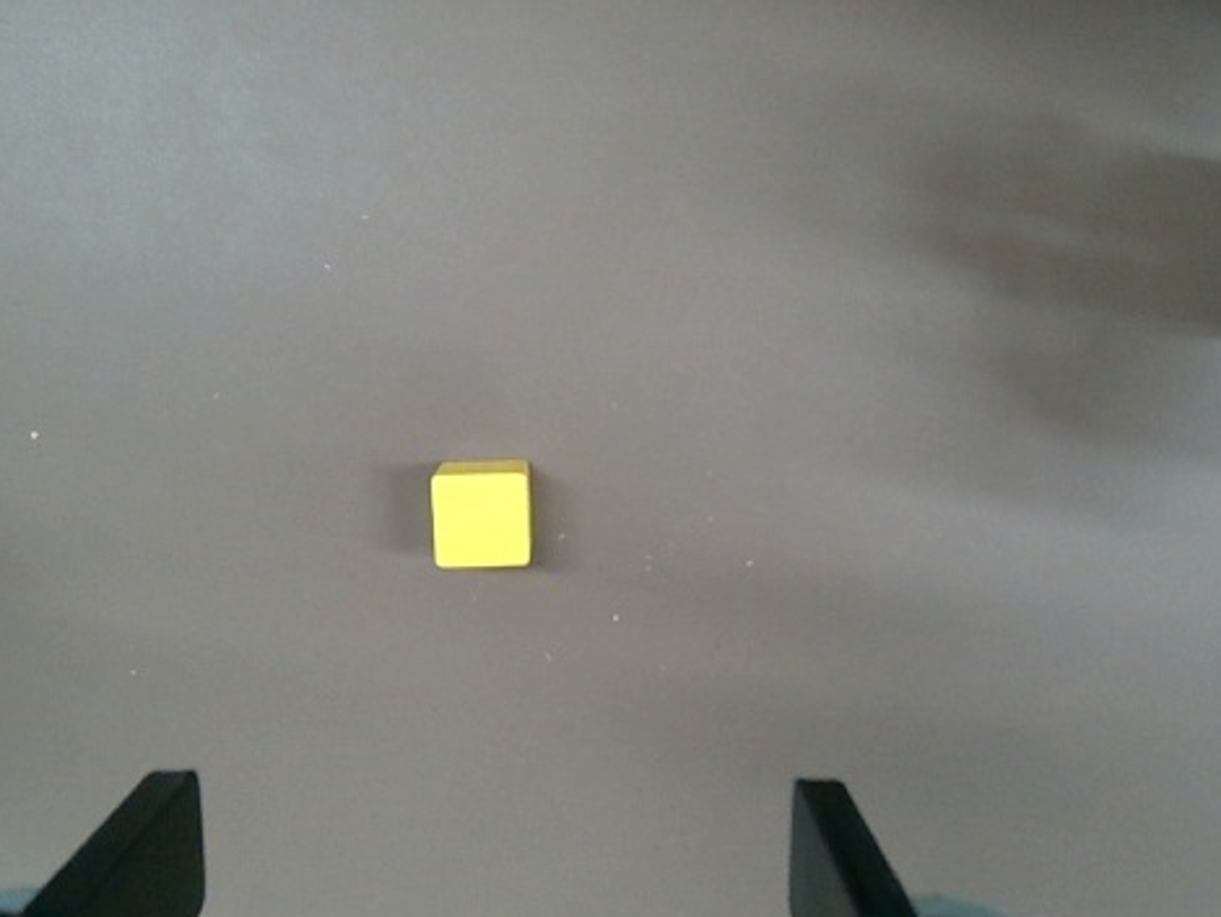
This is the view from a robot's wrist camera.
the block physical width = 49 millimeters
